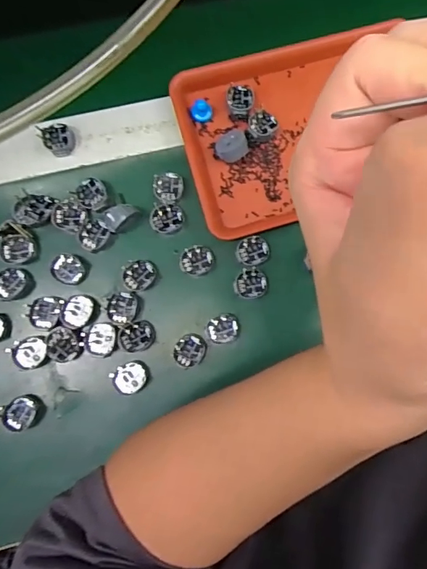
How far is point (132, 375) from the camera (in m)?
0.38
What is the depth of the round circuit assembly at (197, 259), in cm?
39.9
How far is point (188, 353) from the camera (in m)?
0.39
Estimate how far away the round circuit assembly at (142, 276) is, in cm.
39.6
